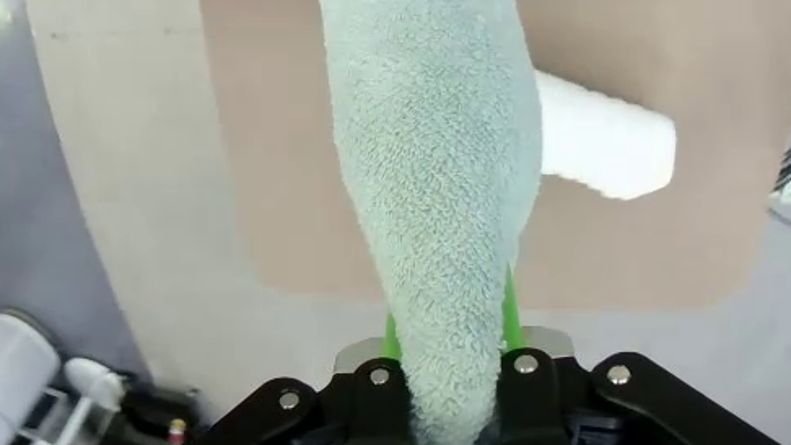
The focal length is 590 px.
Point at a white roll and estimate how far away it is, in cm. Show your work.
Pixel: (611, 145)
Edge pixels: (583, 183), (613, 98)
Size in pixels = sqrt((613 - 583)**2 + (183 - 98)**2) = 90 px
True size ~ 7.8 cm
Distance = focal length * true size / size in pixels = 590 * 7.8 / 90 = 51.1 cm
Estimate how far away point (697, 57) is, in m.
0.495
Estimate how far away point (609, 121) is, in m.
0.473
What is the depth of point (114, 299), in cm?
216.5
